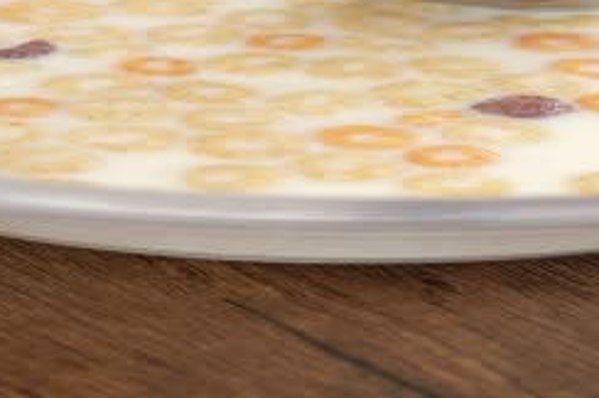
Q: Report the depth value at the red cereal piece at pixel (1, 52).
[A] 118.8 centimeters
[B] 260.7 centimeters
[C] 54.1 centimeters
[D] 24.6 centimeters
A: C
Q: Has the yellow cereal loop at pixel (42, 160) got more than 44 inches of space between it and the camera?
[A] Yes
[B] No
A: B
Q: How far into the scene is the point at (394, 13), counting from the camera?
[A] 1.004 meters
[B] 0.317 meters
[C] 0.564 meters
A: C
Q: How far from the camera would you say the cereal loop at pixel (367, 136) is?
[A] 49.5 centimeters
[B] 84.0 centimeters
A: A
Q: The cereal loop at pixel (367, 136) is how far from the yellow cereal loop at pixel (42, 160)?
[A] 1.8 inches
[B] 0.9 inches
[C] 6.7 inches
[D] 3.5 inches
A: A
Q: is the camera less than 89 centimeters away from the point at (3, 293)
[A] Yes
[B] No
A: A
